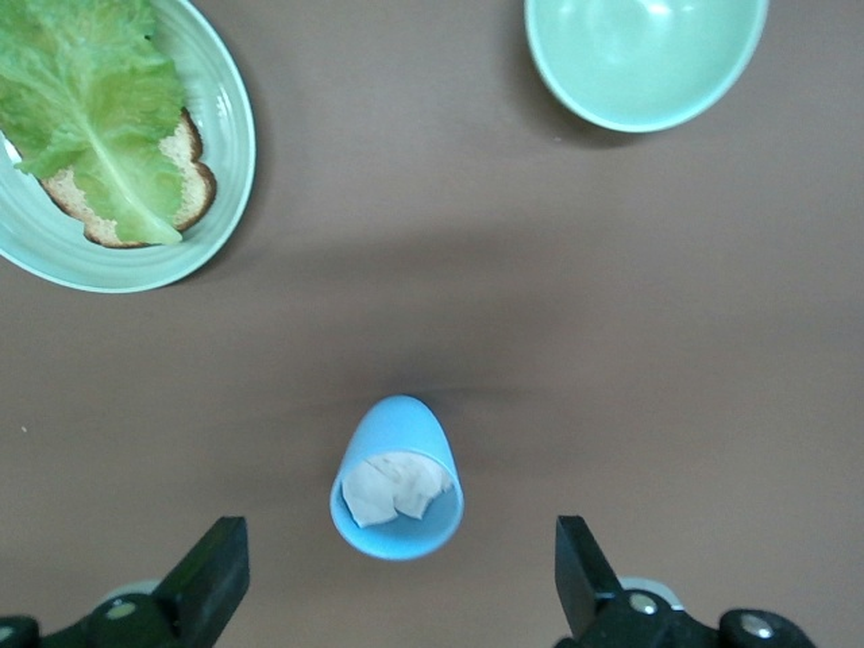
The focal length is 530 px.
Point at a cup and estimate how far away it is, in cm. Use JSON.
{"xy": [400, 424], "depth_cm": 33.9}
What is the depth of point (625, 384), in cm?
40.9
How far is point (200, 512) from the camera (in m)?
0.42
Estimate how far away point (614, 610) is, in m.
0.10
